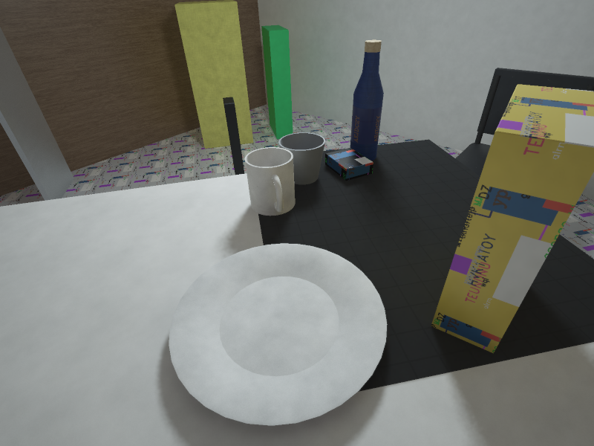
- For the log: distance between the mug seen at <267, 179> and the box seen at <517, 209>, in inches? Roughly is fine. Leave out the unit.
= 14
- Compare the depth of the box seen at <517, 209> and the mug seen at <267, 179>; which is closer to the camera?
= box
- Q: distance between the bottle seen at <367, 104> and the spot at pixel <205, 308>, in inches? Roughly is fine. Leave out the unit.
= 19
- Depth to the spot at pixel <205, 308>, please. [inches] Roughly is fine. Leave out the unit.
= 15
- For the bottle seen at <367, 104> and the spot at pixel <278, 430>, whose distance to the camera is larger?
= bottle seen at <367, 104>
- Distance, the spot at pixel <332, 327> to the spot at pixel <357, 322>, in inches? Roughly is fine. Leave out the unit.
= 1
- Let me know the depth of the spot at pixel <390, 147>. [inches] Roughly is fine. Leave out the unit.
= 31
